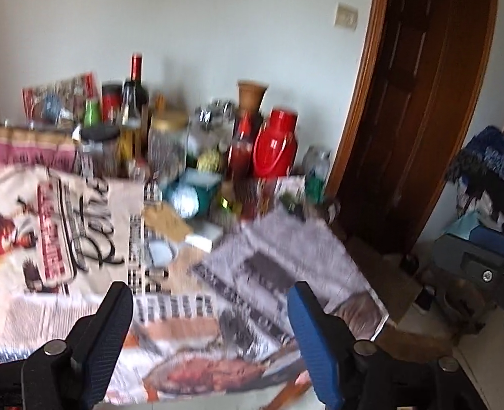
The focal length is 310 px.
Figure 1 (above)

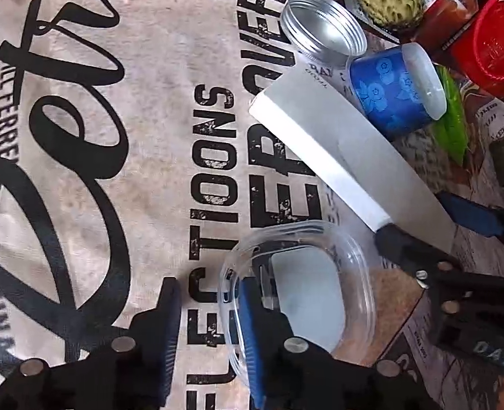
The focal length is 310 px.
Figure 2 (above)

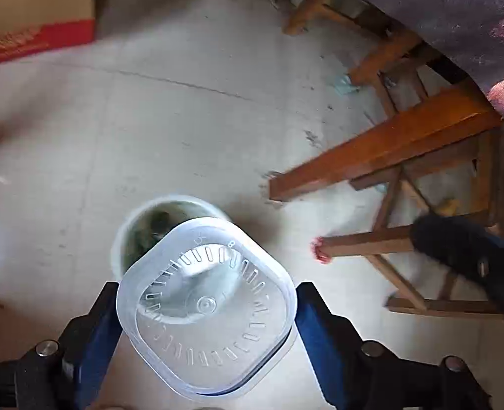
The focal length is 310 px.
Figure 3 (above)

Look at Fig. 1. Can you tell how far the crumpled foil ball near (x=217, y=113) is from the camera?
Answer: 36.8 inches.
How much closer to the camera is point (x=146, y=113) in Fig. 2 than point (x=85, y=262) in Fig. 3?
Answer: 14.0 inches.
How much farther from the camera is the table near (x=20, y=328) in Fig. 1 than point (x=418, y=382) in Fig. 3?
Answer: 10.0 inches.
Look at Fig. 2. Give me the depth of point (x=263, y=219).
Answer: 5.7 inches.
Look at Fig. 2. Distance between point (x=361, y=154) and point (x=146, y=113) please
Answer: 4.6 inches.
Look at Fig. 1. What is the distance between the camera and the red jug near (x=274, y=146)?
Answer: 28.1 inches.
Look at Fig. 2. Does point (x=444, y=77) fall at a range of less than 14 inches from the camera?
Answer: Yep.
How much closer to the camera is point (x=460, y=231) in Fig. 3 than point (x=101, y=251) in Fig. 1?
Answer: 15.4 inches.
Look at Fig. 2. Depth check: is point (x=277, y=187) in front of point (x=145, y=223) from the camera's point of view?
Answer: Nope.
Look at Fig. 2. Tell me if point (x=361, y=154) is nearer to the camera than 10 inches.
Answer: Yep.
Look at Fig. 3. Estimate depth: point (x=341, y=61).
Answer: 34.1 inches.
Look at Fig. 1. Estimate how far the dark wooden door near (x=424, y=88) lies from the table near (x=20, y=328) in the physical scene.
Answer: 79.1 inches.
